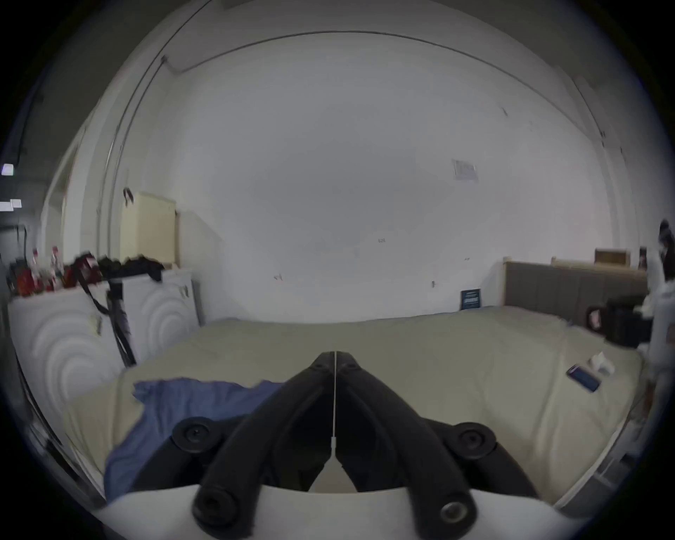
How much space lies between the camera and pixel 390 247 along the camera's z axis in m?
1.178

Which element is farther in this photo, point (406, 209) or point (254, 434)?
point (406, 209)

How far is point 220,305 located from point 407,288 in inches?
49.19

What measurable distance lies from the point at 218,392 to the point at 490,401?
75.9 centimetres

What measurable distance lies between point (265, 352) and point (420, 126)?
1666 mm

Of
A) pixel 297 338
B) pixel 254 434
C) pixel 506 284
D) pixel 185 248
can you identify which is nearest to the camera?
pixel 254 434

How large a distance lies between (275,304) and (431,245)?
1.063 m

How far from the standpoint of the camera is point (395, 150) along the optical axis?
3.689 feet

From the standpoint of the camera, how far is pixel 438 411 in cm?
37.2

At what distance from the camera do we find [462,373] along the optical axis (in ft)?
1.648

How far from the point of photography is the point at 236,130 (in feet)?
3.631

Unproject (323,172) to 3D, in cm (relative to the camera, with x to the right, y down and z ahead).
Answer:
(-9.2, -61.4, 114.2)

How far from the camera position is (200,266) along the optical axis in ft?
3.940

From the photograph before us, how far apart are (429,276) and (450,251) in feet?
0.761

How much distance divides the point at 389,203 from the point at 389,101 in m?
0.830

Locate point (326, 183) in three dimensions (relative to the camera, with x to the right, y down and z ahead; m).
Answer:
(-0.073, -0.535, 1.149)

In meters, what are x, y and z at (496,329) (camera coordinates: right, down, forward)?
(0.773, 0.287, 0.745)

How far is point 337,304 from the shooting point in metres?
1.202

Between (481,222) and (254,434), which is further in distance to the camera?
(481,222)

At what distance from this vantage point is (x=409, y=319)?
1092 mm

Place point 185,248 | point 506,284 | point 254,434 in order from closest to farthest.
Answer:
point 254,434, point 506,284, point 185,248

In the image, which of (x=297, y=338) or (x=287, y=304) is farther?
(x=287, y=304)

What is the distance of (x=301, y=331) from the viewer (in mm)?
982
